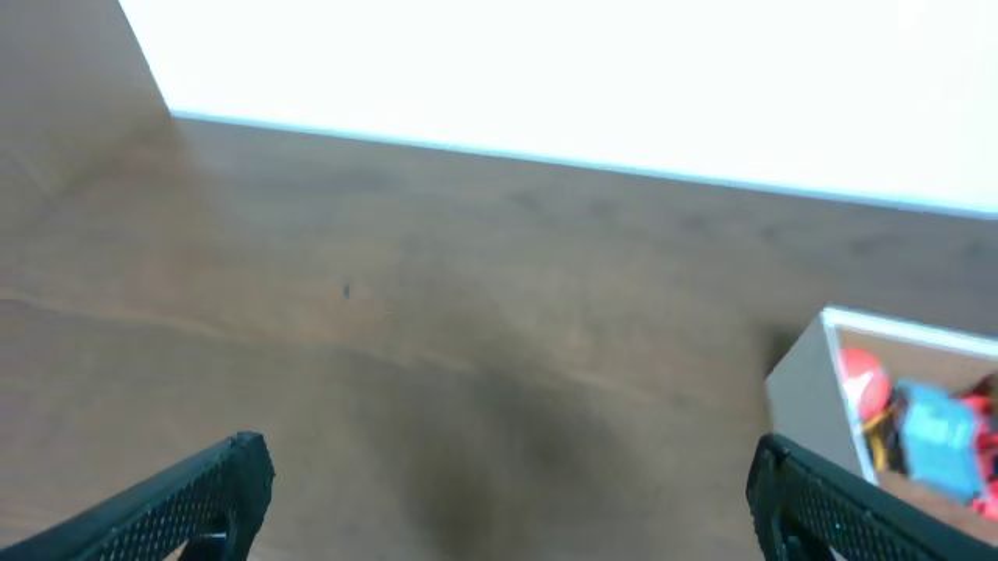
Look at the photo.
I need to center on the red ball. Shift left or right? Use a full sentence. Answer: To center on the red ball, the arm must translate right.
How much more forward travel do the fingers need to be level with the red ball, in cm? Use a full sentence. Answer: Counting only the direction the gripper points, the red ball is ahead of the jaw tips by 23.0 centimeters.
